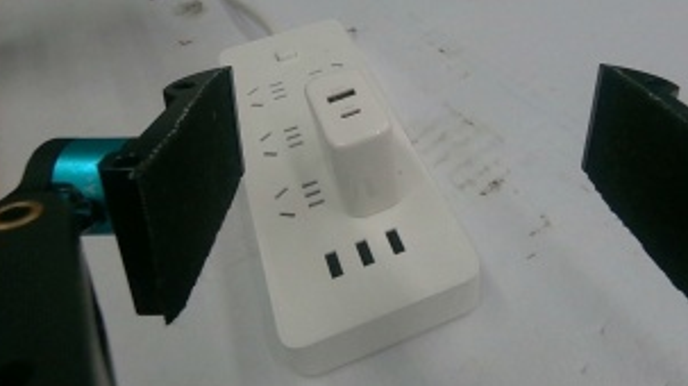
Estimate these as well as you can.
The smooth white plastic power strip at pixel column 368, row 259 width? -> Looks like 8.3 centimetres.
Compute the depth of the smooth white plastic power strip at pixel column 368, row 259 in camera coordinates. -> Depth: 20.9 centimetres.
